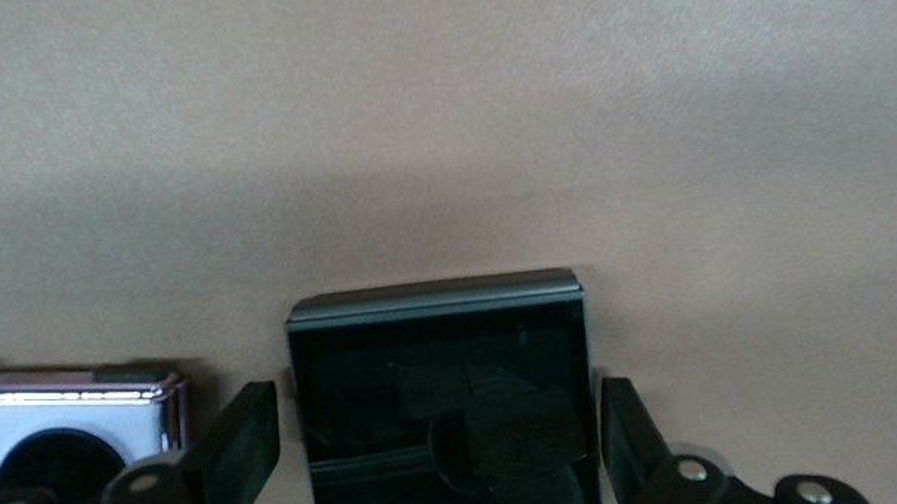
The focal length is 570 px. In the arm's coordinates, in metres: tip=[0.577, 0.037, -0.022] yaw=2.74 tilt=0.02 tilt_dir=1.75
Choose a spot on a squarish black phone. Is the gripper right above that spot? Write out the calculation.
Squarish black phone: pixel (438, 385)
Spot straight below the gripper: (441, 392)
Error right in the picture ≈ 0.001 m
Error up in the picture ≈ 0.015 m
Picture right, in the arm's axes = (cos(yaw), sin(yaw)) = (cos(2.74), sin(2.74)) = (-0.920, 0.391)
Picture up, in the arm's axes = (-sin(yaw), cos(yaw)) = (-0.391, -0.920)
Move = error right × picture right + error up × picture up = 0.001 × (-0.920, 0.391) + 0.015 × (-0.391, -0.920) = (-0.007, -0.013) m
Goal = tip + move = (0.577, 0.037) + (-0.007, -0.013) = (0.570, 0.024) m
Length of the move = √((-0.007)² + (-0.013)²) = 0.015 m
Lined up (within 0.02 m)? 0.015 < 0.02, so yes
